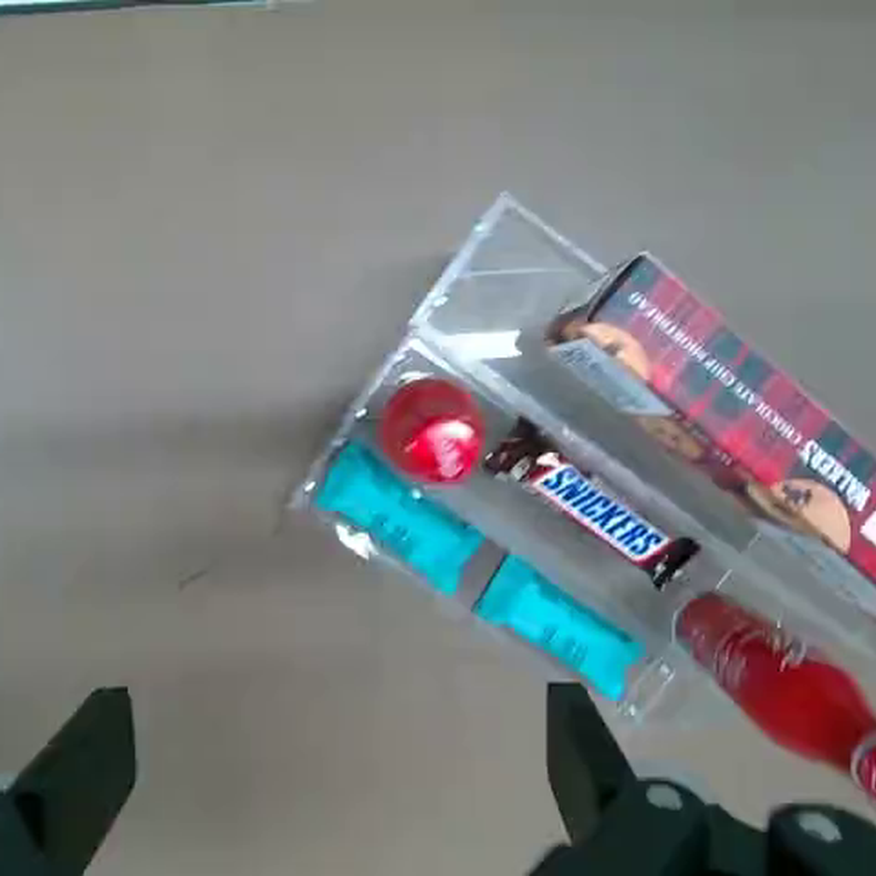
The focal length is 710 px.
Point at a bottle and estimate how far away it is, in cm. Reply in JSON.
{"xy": [807, 703], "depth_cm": 33.4}
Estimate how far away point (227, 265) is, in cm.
51.6
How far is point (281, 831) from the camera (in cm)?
55.9
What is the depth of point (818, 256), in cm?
51.2
